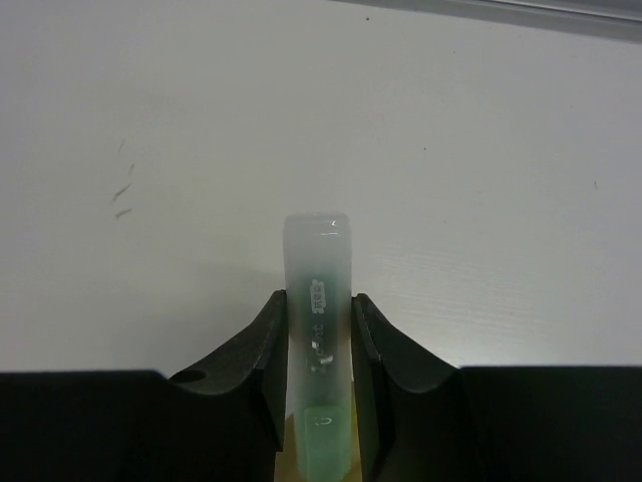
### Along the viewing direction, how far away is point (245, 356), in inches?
roughly 3.4 in

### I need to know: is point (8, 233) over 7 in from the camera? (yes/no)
yes

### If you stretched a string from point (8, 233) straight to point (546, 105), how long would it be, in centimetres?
roughly 43.3 cm

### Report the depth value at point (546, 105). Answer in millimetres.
roughly 323 mm

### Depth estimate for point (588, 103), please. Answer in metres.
roughly 0.324 m

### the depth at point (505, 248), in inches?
roughly 11.3 in

